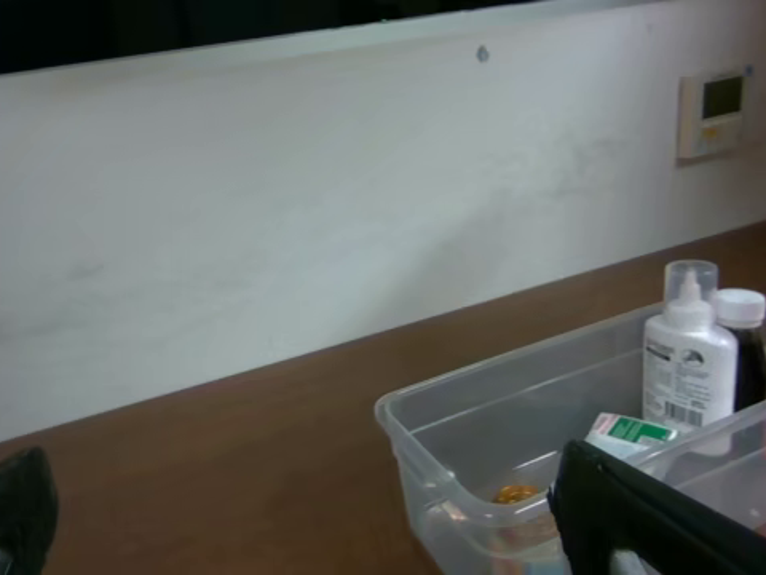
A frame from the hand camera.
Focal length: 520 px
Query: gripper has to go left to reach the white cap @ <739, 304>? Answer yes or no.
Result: no
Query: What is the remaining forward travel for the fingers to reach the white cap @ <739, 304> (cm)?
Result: 25.7 centimeters forward.
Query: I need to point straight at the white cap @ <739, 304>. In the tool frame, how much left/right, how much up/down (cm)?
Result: 31.1 centimeters right, then 10.0 centimeters down.
